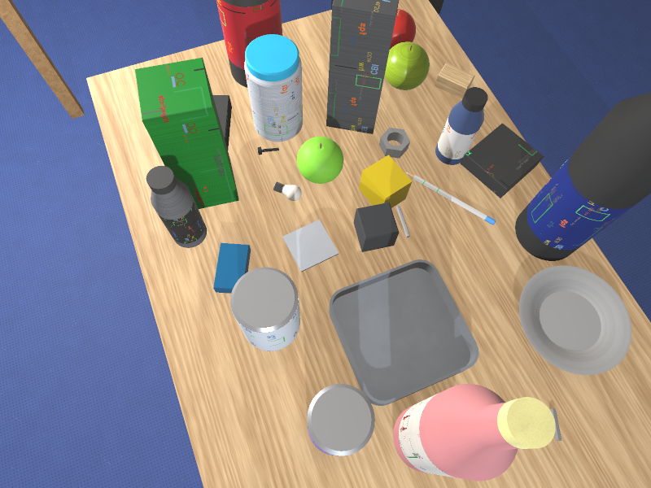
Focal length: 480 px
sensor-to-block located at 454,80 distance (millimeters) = 761
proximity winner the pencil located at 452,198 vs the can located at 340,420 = can
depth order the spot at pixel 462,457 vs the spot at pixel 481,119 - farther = spot at pixel 481,119
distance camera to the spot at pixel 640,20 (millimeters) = 2067
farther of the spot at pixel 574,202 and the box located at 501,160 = box located at 501,160
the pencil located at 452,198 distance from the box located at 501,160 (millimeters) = 92
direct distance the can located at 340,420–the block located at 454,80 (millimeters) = 553
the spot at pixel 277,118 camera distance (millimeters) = 678
